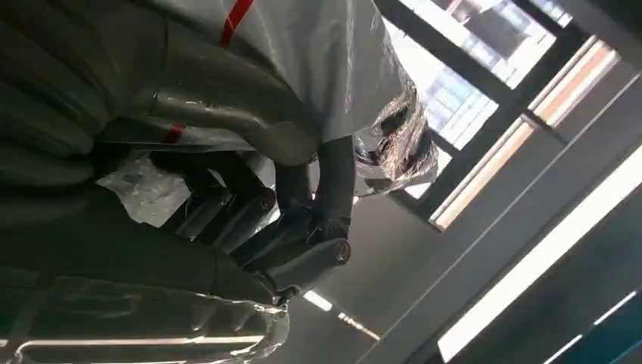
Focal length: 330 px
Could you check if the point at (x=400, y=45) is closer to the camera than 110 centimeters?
Nope
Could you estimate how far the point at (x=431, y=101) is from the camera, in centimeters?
230.2 centimeters from the camera.
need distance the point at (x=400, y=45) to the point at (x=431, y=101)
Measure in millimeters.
Looks like 449 millimeters.
